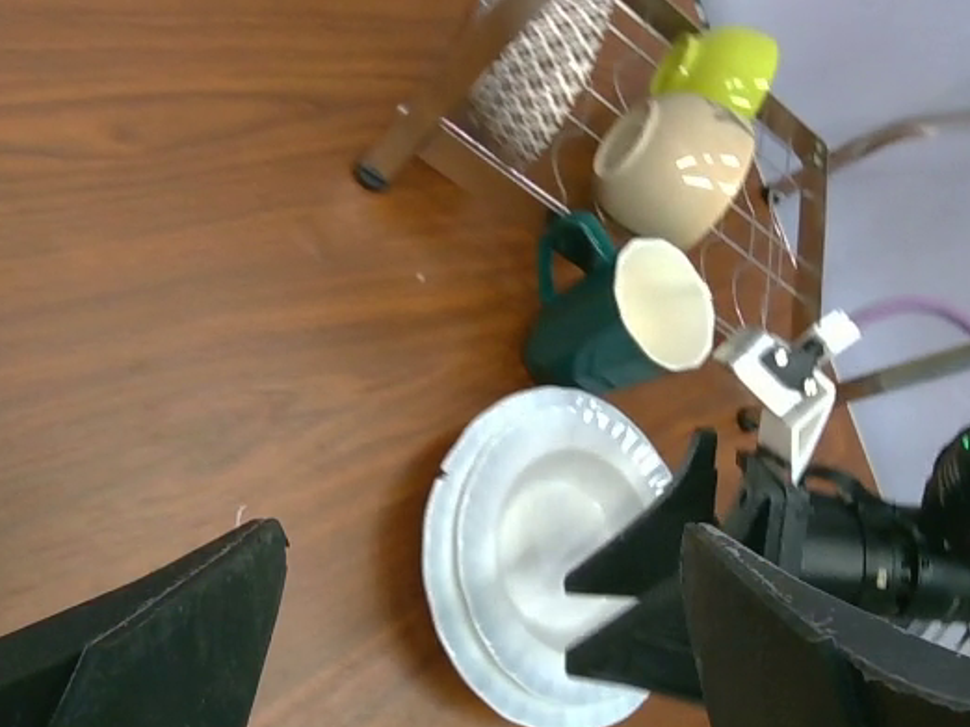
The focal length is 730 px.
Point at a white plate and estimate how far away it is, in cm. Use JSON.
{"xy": [556, 486], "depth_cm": 46.5}
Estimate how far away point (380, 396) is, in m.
0.434
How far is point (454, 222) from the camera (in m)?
0.496
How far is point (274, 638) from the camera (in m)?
0.368
